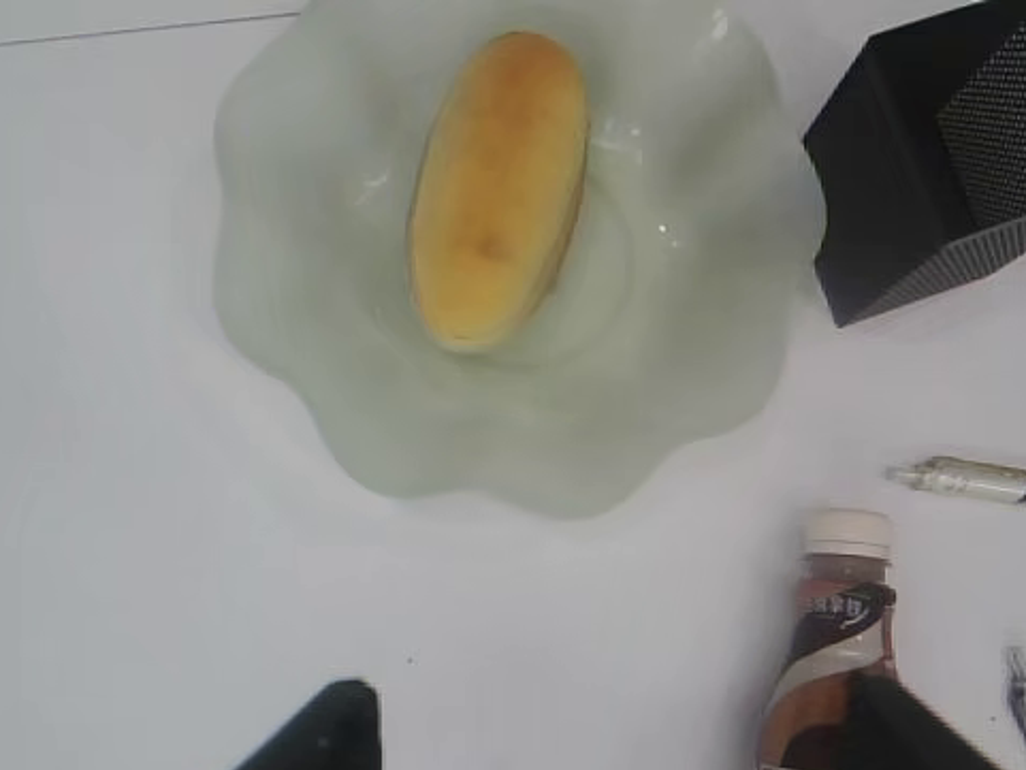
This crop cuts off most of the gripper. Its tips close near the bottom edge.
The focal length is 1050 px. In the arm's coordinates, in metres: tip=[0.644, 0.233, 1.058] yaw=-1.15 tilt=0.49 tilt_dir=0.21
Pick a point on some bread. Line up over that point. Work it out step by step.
Bread: at (498, 186)
Where the gripper would land: (518, 640)
Gap right in the image: about -0.012 m
Gap up in the image: about 0.158 m
Image right, in the arm's axes = (cos(yaw), sin(yaw)) = (cos(-1.15), sin(-1.15)) = (0.408, -0.913)
Image up, in the arm's axes = (-sin(yaw), cos(yaw)) = (0.913, 0.408)
Move = gap right * image right + gap up * image up = -0.012 * (0.408, -0.913) + 0.158 * (0.913, 0.408) = (0.139, 0.075) m
Goal = tip + move = (0.644, 0.233) + (0.139, 0.075) = (0.783, 0.308) m
Length of the move = sqrt(0.139^2 + 0.075^2) = 0.158 m
Lined up before the move (within 0.02 m)? 0.158 >= 0.02, so no
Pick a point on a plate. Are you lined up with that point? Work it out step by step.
Plate: at (649, 353)
Where the gripper would land: (518, 640)
Gap right in the image: about 0.050 m
Gap up in the image: about 0.115 m
Image right, in the arm's axes = (cos(yaw), sin(yaw)) = (cos(-1.15), sin(-1.15)) = (0.408, -0.913)
Image up, in the arm's axes = (-sin(yaw), cos(yaw)) = (0.913, 0.408)
Move = gap right * image right + gap up * image up = 0.050 * (0.408, -0.913) + 0.115 * (0.913, 0.408) = (0.125, 0.001) m
Goal = tip + move = (0.644, 0.233) + (0.125, 0.001) = (0.769, 0.234) m
Length of the move = sqrt(0.125^2 + 0.001^2) = 0.125 m
Lined up (within 0.02 m)? 0.125 >= 0.02, so no
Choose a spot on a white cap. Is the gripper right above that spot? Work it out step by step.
White cap: at (839, 532)
Where the gripper would land: (518, 640)
Gap right in the image: about 0.115 m
Gap up in the image: about 0.043 m
Image right, in the arm's axes = (cos(yaw), sin(yaw)) = (cos(-1.15), sin(-1.15)) = (0.408, -0.913)
Image up, in the arm's axes = (-sin(yaw), cos(yaw)) = (0.913, 0.408)
Move = gap right * image right + gap up * image up = 0.115 * (0.408, -0.913) + 0.043 * (0.913, 0.408) = (0.086, -0.087) m
Goal = tip + move = (0.644, 0.233) + (0.086, -0.087) = (0.730, 0.146) m
Length of the move = sqrt(0.086^2 + (-0.087)^2) = 0.122 m
Lined up (within 0.02 m)? 0.122 >= 0.02, so no
